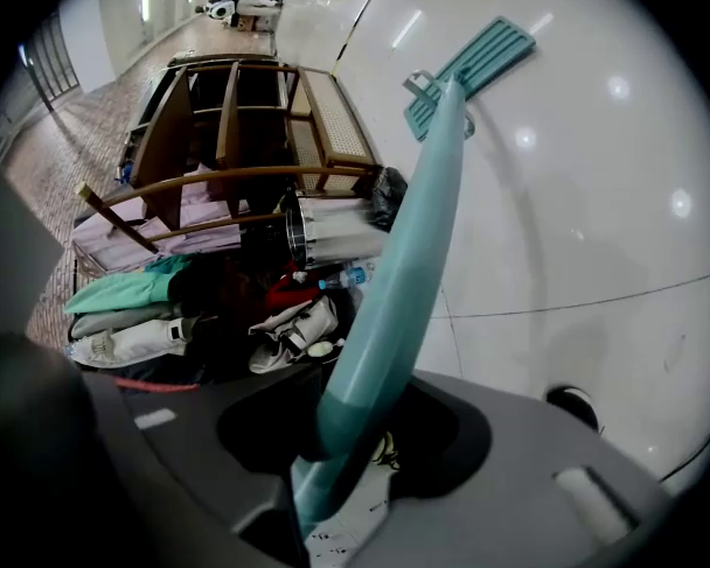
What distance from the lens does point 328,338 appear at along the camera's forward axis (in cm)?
63.3

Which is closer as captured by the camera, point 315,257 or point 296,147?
point 315,257

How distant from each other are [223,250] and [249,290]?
0.845ft

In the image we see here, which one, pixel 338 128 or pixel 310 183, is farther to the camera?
pixel 310 183

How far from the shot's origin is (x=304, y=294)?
0.640 m

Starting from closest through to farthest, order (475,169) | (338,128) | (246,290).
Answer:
1. (475,169)
2. (338,128)
3. (246,290)

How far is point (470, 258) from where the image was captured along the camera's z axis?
13.15 inches

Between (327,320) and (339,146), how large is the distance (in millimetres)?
564

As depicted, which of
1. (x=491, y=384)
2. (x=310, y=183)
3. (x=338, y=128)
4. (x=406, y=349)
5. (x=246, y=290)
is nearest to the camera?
(x=406, y=349)

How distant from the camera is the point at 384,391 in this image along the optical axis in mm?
66

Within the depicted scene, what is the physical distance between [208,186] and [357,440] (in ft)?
2.916

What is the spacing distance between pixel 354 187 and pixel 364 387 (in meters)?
0.561

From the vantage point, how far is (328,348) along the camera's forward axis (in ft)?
1.992

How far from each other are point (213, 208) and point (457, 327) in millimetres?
949

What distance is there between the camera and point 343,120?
43.0 centimetres

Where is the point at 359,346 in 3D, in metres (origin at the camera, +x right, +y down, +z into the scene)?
(0.002, 0.027, 0.073)

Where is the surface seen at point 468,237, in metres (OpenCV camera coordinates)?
(0.239, -0.097, 0.326)

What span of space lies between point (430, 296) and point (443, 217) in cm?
4.1

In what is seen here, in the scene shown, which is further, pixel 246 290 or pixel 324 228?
pixel 246 290

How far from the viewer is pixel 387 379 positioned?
0.066 m

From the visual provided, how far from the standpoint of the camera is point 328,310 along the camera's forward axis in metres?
0.664

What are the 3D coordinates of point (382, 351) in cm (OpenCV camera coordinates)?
(1.1, 2.7, 6.8)

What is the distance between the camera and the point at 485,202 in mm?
276
